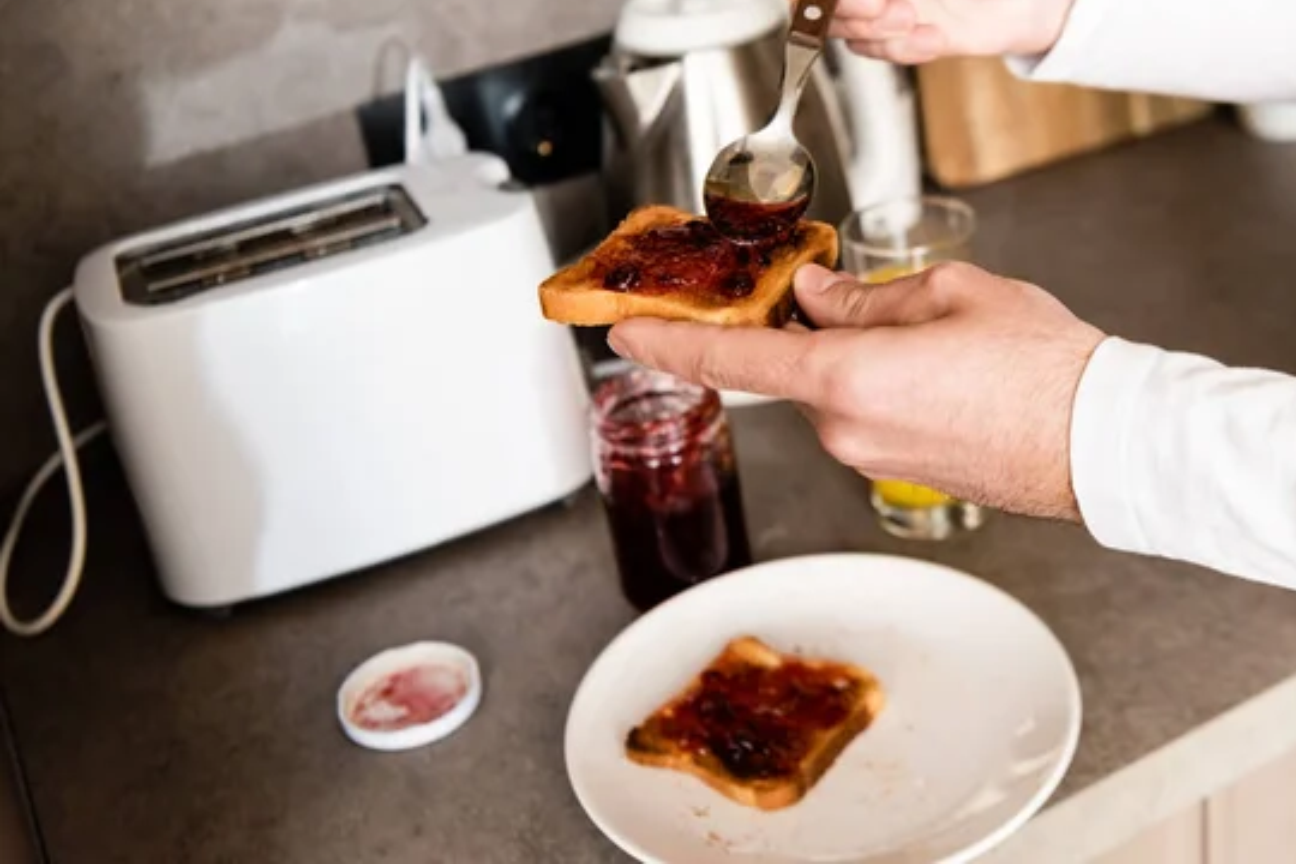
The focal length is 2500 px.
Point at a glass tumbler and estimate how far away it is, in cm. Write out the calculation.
Pixel: (889, 260)
Edges: (903, 198), (922, 538)
Apparent size = √((922 − 903)² + (538 − 198)²) = 341 px
Actual size ≈ 16.3 cm
Depth = focal length × actual size ÷ apparent size = 2500 × 16.3 ÷ 341 = 119.5 cm
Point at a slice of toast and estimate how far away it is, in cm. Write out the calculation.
Pixel: (685, 274)
Edges: (541, 286), (836, 258)
Apparent size = √((836 − 541)² + (286 − 258)²) = 296 px
Actual size ≈ 11.9 cm
Depth = focal length × actual size ÷ apparent size = 2500 × 11.9 ÷ 296 = 100.5 cm
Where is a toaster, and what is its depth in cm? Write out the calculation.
Pixel: (334, 375)
Edges: (114, 433), (560, 327)
Apparent size = √((560 − 114)² + (433 − 327)²) = 458 px
Actual size ≈ 20.9 cm
Depth = focal length × actual size ÷ apparent size = 2500 × 20.9 ÷ 458 = 114.1 cm
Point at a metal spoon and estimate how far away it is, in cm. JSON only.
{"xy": [774, 152], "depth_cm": 102.5}
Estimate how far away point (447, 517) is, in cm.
117.0
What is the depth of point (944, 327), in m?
0.94
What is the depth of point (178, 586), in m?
1.15
